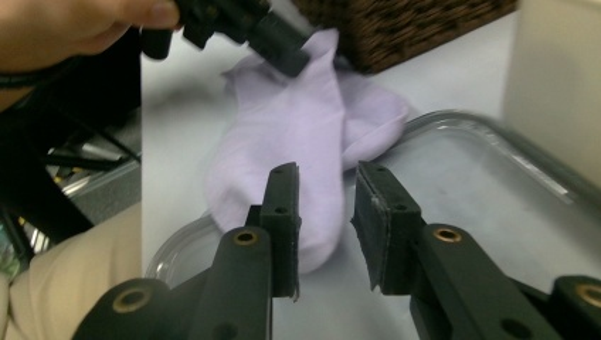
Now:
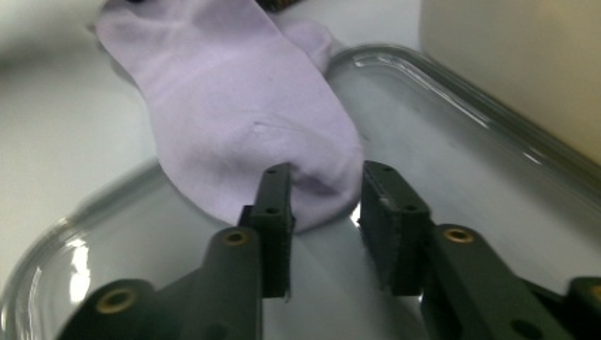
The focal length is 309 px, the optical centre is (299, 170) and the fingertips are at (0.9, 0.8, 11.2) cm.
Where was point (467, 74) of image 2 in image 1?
[545, 146]
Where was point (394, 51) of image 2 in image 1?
[475, 119]
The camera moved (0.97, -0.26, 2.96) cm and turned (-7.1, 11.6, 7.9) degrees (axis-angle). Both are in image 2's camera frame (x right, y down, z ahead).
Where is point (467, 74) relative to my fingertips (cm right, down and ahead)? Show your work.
Match in image 1: (545, 146)
Lens distortion: small, but the point shifts too little to triangulate reliably
Depth by eye ≈ 12.9 cm
Right of the camera = (x − centre x) × depth / focal length = (467 − 299) × 12.9 / 309 = 7.0 cm
Down from the camera = (y − centre y) × depth / focal length = (74 − 170) × 12.9 / 309 = -4.0 cm
From the fingertips = (right, down, depth) − fingertips = (7.0, -4.0, 12.9) − (0.9, 0.8, 11.2) = (6.1, -4.8, 1.7) cm
Between the fingers? no
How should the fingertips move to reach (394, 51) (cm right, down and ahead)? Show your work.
Match in image 1: (475, 119)
Lens distortion: small
Without the rotation = (475, 119) rotated by (7.1, -11.6, -7.9) degrees = (394, 66)
Parallax in y = 66 − 51 = 15 px
Pixels from centre = 66 − 170 = -104 px
Depth = (focal length × move down − pixels from centre × move ahead) / parallax = (309 × (-0.26) − (-104) × 2.96) / 15 = (-80.34 − (-307.84)) / 15 = 227.5 / 15 = 15.2 cm
Right of the camera = (x − centre x) × depth / focal length = (394 − 299) × 15.2 / 309 = 4.7 cm
Down from the camera = (y − centre y) × depth / focal length = (51 − 170) × 15.2 / 309 = -5.9 cm
From the fingertips = (right, down, depth) − fingertips = (4.7, -5.9, 15.2) − (0.9, 0.8, 11.2) = (3.8, -6.7, 4.0) cm
Between the fingers? no
